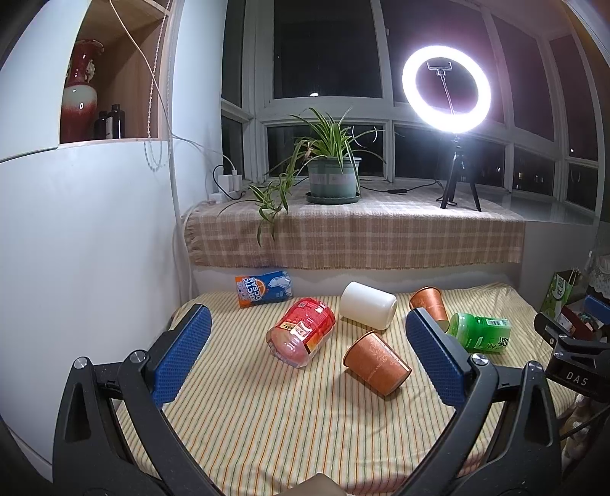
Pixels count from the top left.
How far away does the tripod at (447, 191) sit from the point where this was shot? Roughly 50.7cm.
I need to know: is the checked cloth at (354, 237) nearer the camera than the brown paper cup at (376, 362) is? No.
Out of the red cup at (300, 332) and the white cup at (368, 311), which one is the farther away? The white cup.
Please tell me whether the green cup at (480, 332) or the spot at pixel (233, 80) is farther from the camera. The spot at pixel (233, 80).
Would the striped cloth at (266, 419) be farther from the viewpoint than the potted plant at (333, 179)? No.
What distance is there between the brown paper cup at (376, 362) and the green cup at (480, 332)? Roughly 19.6cm.
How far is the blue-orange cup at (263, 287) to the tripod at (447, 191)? Roughly 49.8cm.
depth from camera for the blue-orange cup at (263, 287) Roughly 48.1cm.
